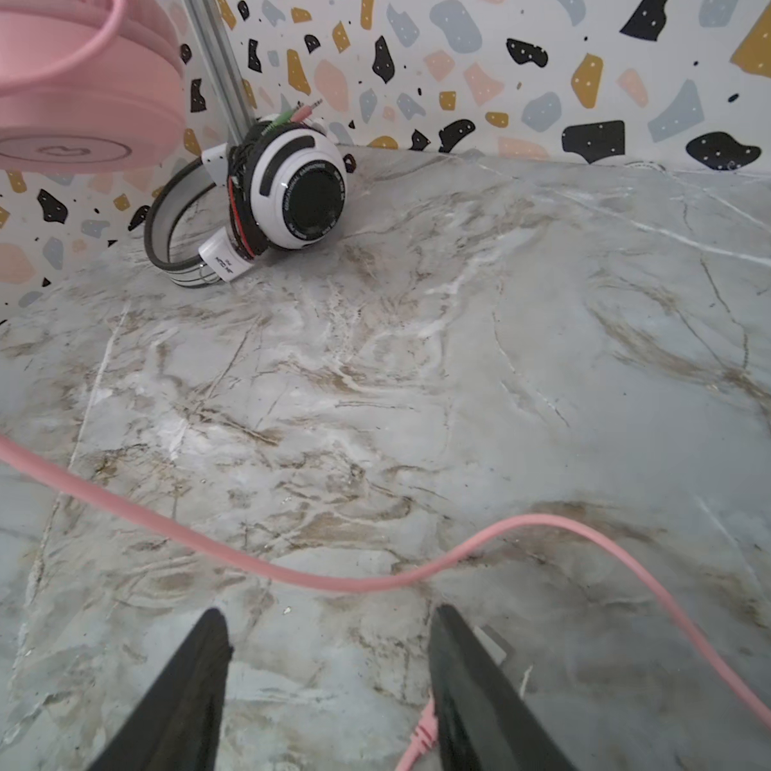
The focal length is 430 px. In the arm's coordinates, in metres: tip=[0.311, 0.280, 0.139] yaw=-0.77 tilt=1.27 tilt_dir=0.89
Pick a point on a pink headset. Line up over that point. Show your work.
Pink headset: pixel (88, 114)
Spot straight below the gripper: (403, 731)
Error right in the image ≈ -0.060 m
Error up in the image ≈ 0.129 m
Image right, in the arm's axes = (cos(yaw), sin(yaw)) = (cos(-0.77), sin(-0.77)) = (0.718, -0.696)
Image up, in the arm's axes = (-sin(yaw), cos(yaw)) = (0.696, 0.718)
Move = error right × image right + error up × image up = -0.060 × (0.718, -0.696) + 0.129 × (0.696, 0.718) = (0.047, 0.134) m
New position = tip + move = (0.311, 0.280) + (0.047, 0.134) = (0.358, 0.414) m
Length of the move = √(0.047² + 0.134²) = 0.142 m
Already lined up (within 0.02 m)? 0.142 ≥ 0.02, so no
